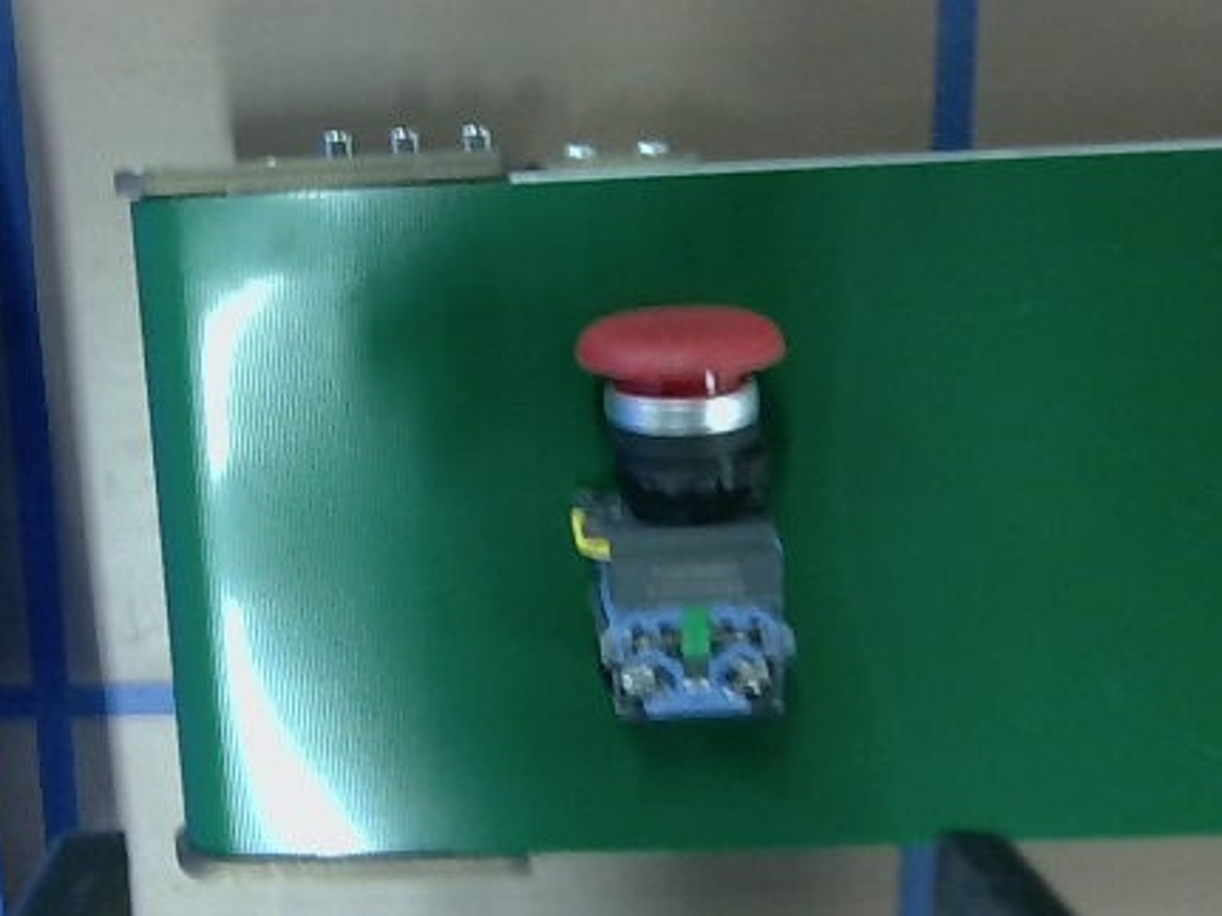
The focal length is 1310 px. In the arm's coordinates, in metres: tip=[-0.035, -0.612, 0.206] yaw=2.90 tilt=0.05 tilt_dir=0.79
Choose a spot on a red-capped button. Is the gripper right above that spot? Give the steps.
Red-capped button: pixel (681, 350)
Going straight down, the gripper lands at: (517, 565)
Offset right in the picture ~ 0.034 m
Offset up in the picture ~ 0.047 m
Picture right, in the arm's axes = (cos(yaw), sin(yaw)) = (cos(2.90), sin(2.90)) = (-0.971, 0.239)
Picture up, in the arm's axes = (-sin(yaw), cos(yaw)) = (-0.239, -0.971)
Move = offset right * picture right + offset up * picture up = 0.034 * (-0.971, 0.239) + 0.047 * (-0.239, -0.971) = (-0.044, -0.038) m
Target = tip + move = (-0.035, -0.612) + (-0.044, -0.038) = (-0.079, -0.650) m
Length of the move = sqrt((-0.044)**2 + (-0.038)**2) = 0.058 m
Lined up (within 0.02 m)? 0.058 >= 0.02, so no
